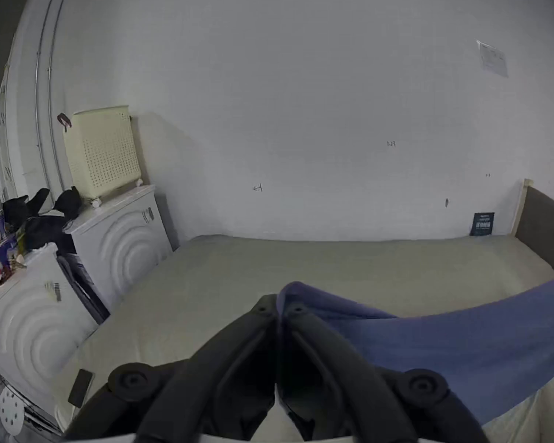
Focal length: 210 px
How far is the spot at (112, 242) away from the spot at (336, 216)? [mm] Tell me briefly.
Approximately 1074 mm.
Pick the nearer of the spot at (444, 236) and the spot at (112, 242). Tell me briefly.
The nearer one is the spot at (112, 242).
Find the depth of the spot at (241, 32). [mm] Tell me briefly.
696 mm, roughly.
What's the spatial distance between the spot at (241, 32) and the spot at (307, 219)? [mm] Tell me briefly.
Best guess: 988 mm.
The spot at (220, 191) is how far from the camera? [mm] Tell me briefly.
It's 1082 mm away.
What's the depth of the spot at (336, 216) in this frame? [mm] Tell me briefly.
That's 992 mm.
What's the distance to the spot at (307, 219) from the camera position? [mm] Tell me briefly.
I'd say 1036 mm.
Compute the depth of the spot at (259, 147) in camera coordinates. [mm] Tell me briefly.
Roughly 935 mm from the viewpoint.
